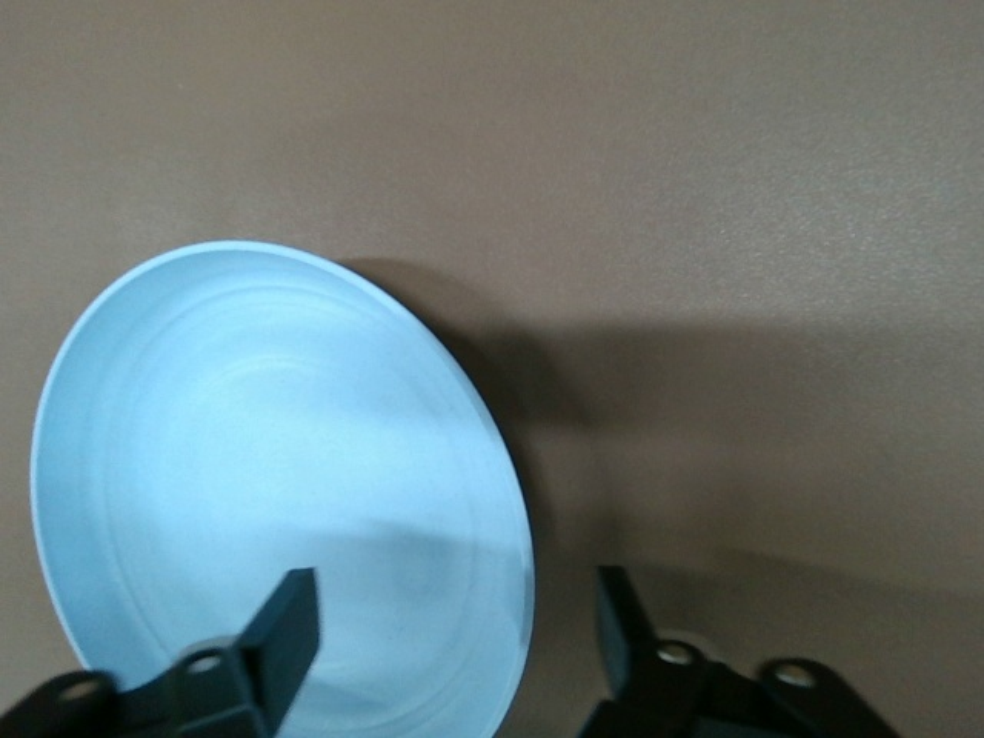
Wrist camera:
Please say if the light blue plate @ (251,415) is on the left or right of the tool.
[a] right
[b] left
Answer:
[b]
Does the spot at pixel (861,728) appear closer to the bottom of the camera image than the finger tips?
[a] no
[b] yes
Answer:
[b]
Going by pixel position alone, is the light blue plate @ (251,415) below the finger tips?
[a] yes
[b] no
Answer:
[b]
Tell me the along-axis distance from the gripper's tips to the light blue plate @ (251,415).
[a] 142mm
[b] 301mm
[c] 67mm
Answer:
[c]
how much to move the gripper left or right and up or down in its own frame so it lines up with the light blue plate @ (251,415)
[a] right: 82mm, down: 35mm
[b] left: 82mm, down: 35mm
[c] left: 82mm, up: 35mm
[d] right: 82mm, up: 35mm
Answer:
[c]
